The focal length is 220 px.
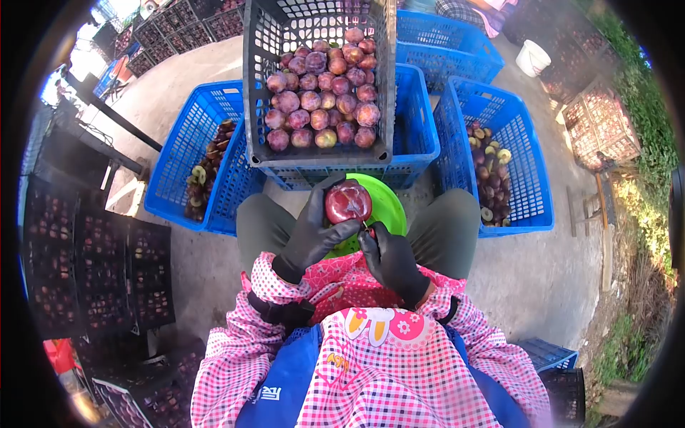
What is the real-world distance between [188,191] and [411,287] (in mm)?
922

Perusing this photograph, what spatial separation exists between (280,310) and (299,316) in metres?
0.04

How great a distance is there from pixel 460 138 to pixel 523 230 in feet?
1.09

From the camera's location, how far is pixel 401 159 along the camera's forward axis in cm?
54.4

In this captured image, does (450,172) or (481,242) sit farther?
(481,242)

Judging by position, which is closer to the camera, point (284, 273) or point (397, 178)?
point (284, 273)

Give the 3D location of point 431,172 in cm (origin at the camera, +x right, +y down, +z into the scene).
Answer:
(31.9, -19.3, 83.3)

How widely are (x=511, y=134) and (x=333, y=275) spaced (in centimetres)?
87.8

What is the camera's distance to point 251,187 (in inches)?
30.07

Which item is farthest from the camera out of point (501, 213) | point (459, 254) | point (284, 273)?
point (501, 213)

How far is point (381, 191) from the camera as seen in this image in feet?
1.97

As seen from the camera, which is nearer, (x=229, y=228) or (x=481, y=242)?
(x=229, y=228)

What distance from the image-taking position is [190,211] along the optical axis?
2.486 feet

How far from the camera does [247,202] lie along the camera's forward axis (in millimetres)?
476

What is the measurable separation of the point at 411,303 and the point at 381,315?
7.3cm

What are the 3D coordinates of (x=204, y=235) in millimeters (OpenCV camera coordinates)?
(-644, 67, 794)

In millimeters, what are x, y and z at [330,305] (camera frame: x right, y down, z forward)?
(-41, 159, 387)

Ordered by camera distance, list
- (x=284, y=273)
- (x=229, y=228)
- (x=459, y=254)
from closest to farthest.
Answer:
(x=284, y=273)
(x=459, y=254)
(x=229, y=228)

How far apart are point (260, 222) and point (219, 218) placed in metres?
0.23

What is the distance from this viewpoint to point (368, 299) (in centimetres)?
36.2

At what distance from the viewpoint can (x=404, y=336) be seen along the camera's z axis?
0.859 feet

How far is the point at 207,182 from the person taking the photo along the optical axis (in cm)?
75.2

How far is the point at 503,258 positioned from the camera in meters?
0.79
